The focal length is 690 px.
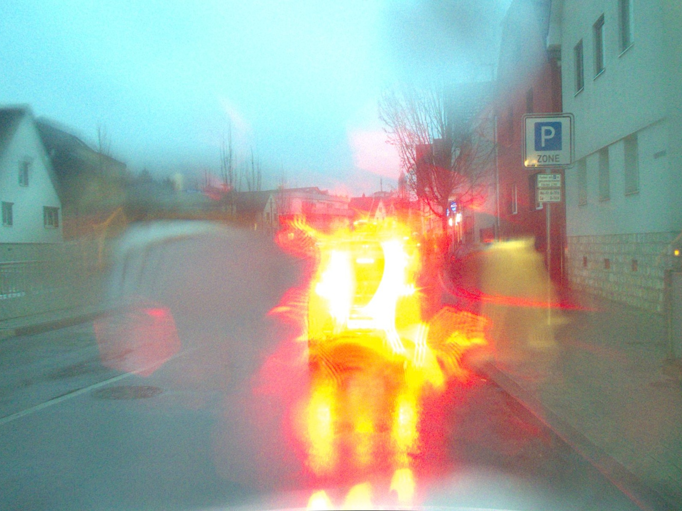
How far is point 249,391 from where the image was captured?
7.34m

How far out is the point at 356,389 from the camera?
9.56m

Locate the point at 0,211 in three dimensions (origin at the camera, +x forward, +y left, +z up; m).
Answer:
(39.44, 19.21, 2.36)

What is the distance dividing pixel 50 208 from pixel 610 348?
41718 mm

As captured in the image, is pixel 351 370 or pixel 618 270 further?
pixel 618 270

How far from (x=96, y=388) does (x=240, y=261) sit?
25203mm

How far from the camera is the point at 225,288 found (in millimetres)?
23334

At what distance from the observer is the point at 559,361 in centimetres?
867

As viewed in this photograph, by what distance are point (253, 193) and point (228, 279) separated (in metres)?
15.1

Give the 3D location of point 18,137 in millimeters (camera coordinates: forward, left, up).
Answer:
(41622, 19181, 6714)

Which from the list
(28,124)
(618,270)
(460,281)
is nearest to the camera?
(460,281)

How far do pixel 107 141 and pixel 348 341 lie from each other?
2359 cm

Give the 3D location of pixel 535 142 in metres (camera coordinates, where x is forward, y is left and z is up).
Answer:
(11.90, -3.40, 1.87)

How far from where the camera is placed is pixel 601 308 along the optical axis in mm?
14047

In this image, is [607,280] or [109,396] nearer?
[109,396]

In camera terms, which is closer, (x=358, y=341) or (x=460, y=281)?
(x=358, y=341)

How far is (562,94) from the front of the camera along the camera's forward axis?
67.5ft

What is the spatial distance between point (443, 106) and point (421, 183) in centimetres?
223

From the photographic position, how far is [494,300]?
43.2 feet

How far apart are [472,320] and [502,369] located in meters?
4.93

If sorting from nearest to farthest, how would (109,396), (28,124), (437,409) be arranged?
(437,409) → (109,396) → (28,124)

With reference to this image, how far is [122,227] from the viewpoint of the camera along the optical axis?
206 feet

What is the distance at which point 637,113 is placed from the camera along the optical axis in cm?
1357
